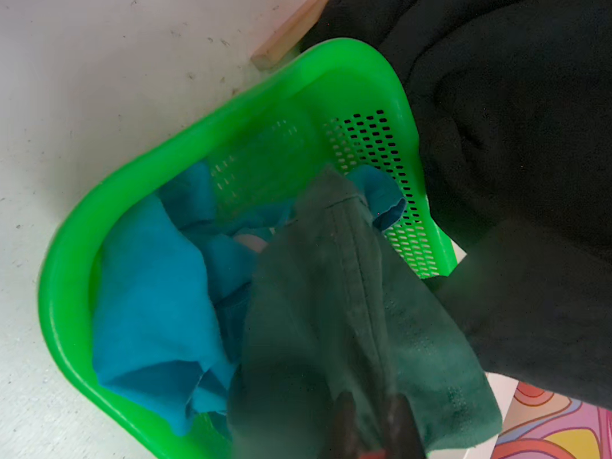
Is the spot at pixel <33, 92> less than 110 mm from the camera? no
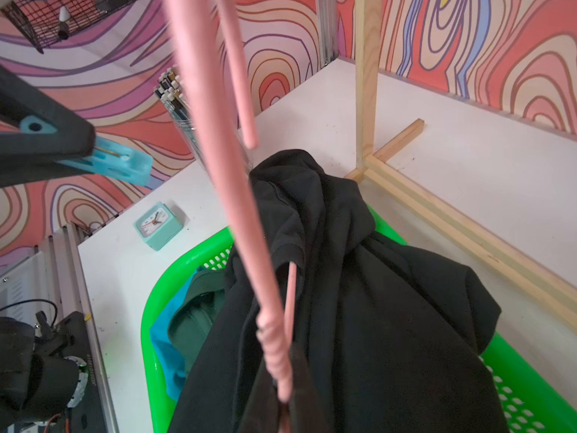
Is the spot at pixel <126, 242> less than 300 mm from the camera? no
